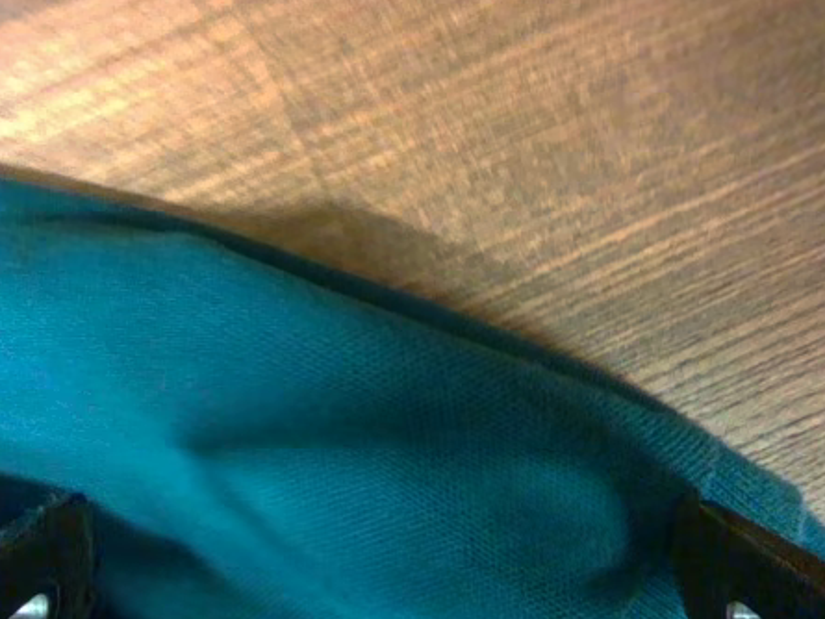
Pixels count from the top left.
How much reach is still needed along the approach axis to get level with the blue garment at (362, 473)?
0.6 inches
